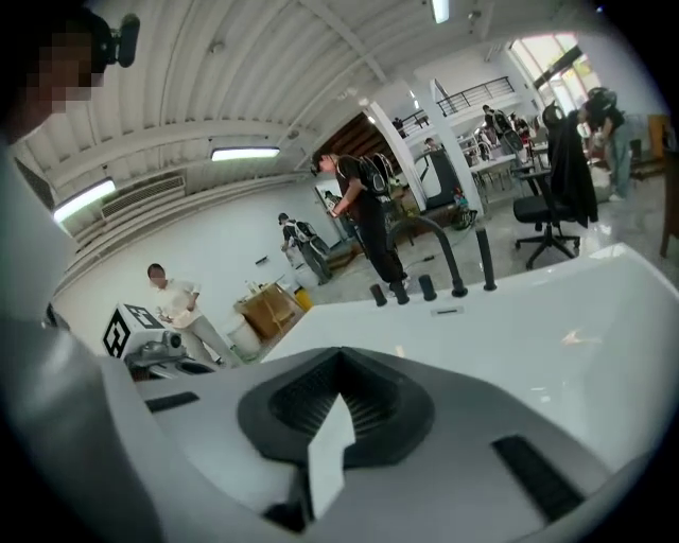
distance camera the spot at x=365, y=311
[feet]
Approximately 2 feet.
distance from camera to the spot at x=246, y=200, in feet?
Approximately 10 feet.
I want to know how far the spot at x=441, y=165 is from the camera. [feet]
Approximately 7 feet.
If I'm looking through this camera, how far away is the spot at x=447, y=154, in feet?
Approximately 7 feet.
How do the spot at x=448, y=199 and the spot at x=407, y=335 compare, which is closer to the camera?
The spot at x=407, y=335.
